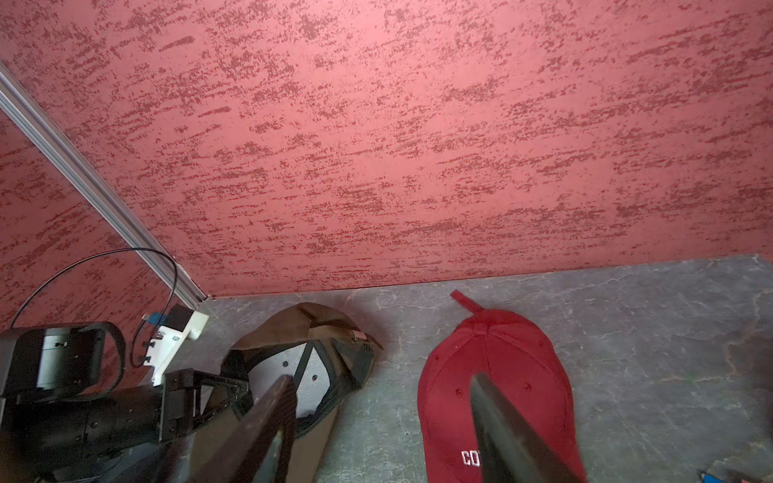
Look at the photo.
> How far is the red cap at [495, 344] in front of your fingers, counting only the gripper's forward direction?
Approximately 164 millimetres.
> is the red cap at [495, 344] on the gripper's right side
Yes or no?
yes
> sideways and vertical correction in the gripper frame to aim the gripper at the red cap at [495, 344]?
Right: 123 millimetres, then down: 152 millimetres.
